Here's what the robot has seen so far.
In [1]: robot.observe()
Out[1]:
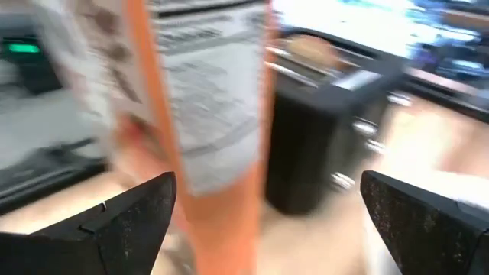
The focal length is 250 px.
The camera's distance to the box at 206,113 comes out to 10.6 centimeters.
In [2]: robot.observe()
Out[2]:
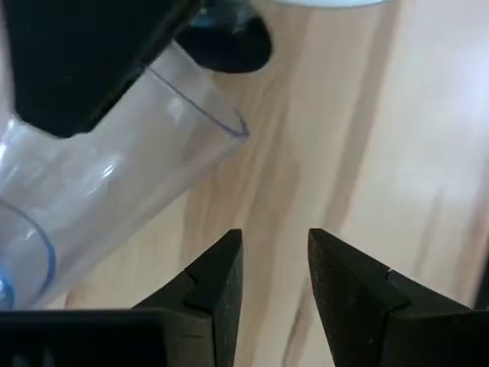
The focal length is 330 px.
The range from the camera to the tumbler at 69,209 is 16.8 centimeters.
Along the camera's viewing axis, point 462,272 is 24.6 centimeters out.
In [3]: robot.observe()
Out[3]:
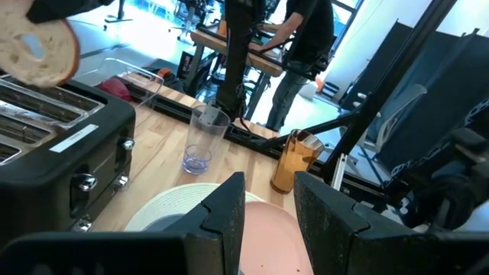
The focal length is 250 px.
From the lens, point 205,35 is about 202.3 centimeters away.
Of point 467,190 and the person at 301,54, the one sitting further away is the person at 301,54.
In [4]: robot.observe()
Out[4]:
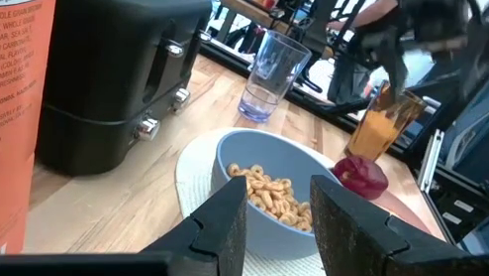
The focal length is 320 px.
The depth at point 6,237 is 18.4 centimeters.
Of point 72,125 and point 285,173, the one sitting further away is point 285,173.
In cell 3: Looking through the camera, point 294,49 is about 218.0 centimeters away.
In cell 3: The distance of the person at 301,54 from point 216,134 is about 187.5 centimeters.
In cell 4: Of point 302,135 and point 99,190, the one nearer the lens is point 99,190.
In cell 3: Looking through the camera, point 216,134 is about 53.9 centimeters away.
